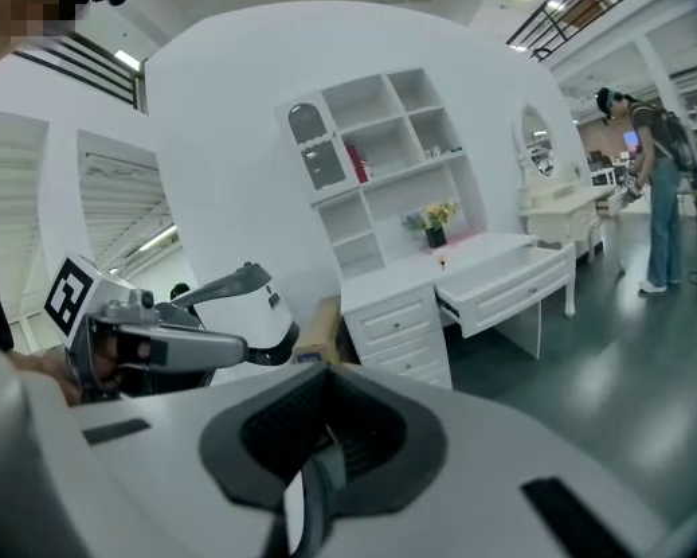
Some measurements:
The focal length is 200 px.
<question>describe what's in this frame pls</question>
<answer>A wide-angle gripper view of a white desk with a shelf hutch, with a second handheld gripper on the left and a person standing near a white vanity on the right.</answer>
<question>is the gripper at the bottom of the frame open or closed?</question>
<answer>It looks closed, with the jaws meeting around a dark object with a light patch.</answer>
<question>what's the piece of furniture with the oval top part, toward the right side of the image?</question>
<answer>A white vanity with a mirror</answer>
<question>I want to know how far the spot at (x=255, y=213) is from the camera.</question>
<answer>130.8 centimeters</answer>
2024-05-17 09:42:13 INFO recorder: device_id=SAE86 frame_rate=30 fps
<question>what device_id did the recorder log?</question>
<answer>The logged device_id is SAE86.</answer>
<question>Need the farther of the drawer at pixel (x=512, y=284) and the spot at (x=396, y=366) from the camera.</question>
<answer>The spot at (x=396, y=366)</answer>
